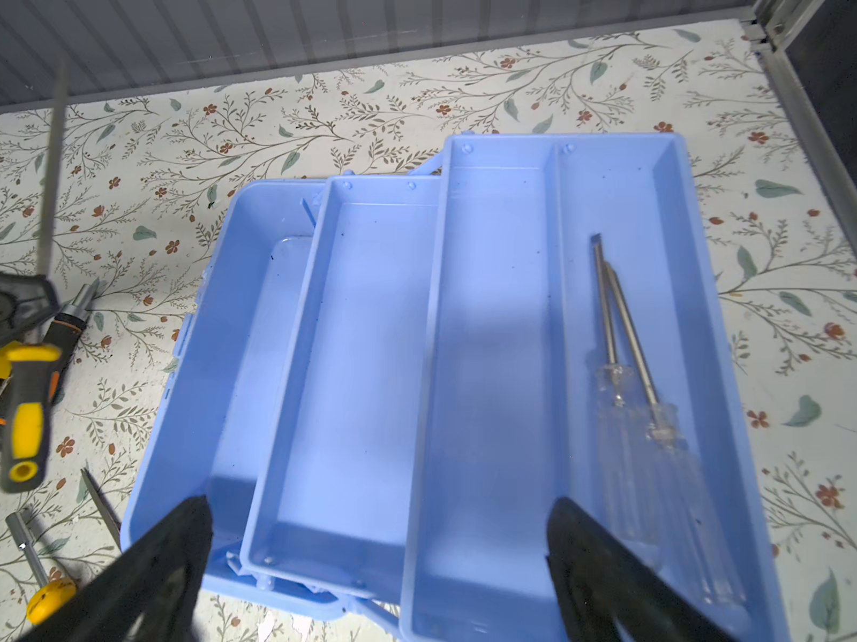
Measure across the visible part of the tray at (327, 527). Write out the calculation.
Real size ≈ 23.2 cm
Opposite edges: (318, 589), (370, 176)
Size in pixels = √((370 − 318)² + (589 − 176)²) = 416 px
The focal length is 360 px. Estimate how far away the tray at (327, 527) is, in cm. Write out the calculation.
Depth = focal length × real size / size in pixels = 360 × 23.2 / 416 = 20.1 cm
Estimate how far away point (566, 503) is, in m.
0.09
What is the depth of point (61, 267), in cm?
40.6
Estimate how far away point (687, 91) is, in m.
0.35
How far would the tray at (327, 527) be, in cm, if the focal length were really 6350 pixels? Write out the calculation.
Depth = focal length × real size / size in pixels = 6350 × 23.2 / 416 = 354.1 cm
